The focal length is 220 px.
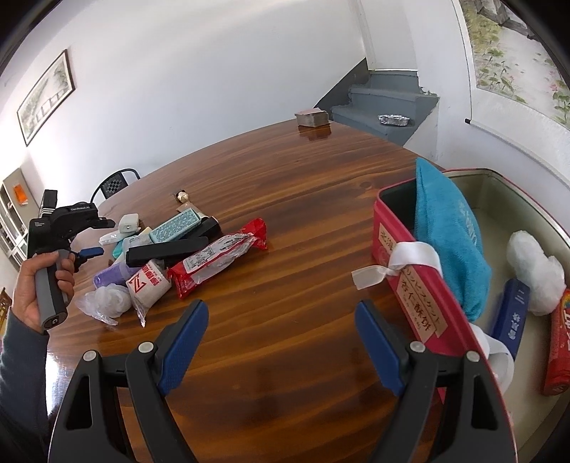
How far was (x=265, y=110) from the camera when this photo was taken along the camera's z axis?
1.636 metres

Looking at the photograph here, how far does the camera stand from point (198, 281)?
206 millimetres

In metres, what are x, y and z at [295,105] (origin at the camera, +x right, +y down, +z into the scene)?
(0.133, -1.206, 1.647)

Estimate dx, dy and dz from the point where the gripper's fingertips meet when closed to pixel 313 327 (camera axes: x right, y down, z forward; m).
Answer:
(0.023, 0.026, 0.025)

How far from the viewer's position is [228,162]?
501mm

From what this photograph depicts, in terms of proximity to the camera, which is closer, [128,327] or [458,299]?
[458,299]

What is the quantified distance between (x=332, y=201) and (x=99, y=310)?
1.030 feet

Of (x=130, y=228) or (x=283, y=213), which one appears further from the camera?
(x=130, y=228)

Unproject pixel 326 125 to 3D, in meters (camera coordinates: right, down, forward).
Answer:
(0.138, -0.354, 0.579)

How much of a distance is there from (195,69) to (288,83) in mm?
795

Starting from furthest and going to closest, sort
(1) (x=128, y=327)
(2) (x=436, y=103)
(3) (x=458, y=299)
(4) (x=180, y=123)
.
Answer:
(4) (x=180, y=123)
(2) (x=436, y=103)
(1) (x=128, y=327)
(3) (x=458, y=299)

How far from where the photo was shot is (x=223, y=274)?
0.218 metres

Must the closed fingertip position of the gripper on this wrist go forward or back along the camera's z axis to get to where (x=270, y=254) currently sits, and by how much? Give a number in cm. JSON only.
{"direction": "forward", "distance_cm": 9.4}

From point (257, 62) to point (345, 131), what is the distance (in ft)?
4.936

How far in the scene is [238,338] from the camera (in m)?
0.160

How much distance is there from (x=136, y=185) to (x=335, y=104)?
5.925ft

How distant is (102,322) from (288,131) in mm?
649

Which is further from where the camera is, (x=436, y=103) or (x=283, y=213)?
(x=436, y=103)

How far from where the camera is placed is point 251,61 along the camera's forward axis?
1.322m

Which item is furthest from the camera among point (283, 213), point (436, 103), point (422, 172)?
point (436, 103)

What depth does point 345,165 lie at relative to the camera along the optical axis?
34.1cm

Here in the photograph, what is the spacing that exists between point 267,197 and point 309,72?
6.018 ft

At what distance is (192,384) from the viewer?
135 millimetres

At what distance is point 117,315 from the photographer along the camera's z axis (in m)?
0.194

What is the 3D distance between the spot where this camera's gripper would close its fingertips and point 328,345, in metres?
0.050

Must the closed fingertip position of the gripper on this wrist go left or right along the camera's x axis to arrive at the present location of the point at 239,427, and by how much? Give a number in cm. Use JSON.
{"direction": "left", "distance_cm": 2.8}

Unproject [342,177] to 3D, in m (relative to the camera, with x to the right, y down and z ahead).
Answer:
(0.093, -0.099, 0.310)
